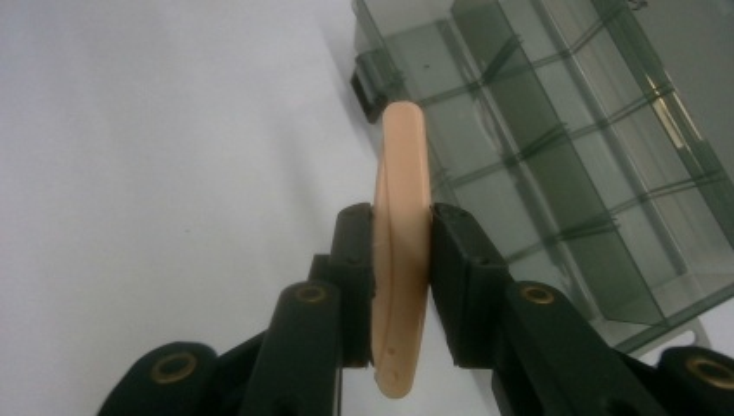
the spot at pixel 662,68 distance to camera: 18.6 centimeters
box (x, y): 572,148
estimated depth of the spot at pixel 558,26: 22.6 centimeters
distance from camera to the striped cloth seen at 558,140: striped cloth not visible
